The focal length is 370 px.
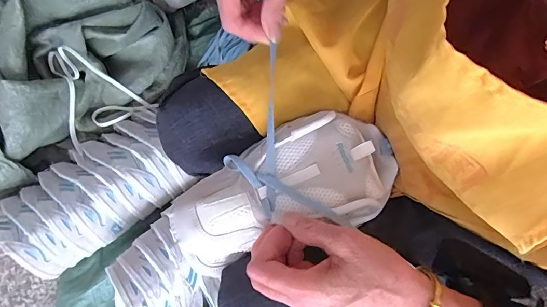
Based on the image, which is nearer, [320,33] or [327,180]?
[327,180]

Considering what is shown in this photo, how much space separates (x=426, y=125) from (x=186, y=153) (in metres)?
0.242

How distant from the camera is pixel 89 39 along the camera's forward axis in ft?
2.338

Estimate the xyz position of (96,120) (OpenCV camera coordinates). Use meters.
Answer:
(-0.380, -0.071, 0.785)

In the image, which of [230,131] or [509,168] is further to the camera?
[230,131]

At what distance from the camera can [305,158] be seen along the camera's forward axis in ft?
1.117

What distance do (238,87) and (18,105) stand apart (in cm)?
52.8

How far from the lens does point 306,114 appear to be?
1.273ft

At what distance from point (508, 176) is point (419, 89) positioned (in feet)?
0.264

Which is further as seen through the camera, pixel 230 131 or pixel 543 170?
pixel 230 131

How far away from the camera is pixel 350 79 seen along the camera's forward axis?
14.86 inches

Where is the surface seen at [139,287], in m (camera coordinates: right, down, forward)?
(-0.222, 0.223, 0.607)

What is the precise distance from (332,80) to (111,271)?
510mm

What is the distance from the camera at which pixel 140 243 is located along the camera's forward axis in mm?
656

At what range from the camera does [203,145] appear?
1.250 ft

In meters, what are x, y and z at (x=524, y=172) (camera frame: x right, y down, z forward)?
(0.151, 0.012, 0.220)

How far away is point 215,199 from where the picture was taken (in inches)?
13.30

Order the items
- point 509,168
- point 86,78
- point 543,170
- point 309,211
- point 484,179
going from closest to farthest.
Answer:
point 543,170 < point 509,168 < point 484,179 < point 309,211 < point 86,78

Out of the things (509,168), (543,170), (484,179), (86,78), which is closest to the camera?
(543,170)

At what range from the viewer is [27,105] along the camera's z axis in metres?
0.685

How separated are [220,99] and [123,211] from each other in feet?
1.392

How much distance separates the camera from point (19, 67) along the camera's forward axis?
68.4 centimetres

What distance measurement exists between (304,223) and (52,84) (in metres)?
0.648
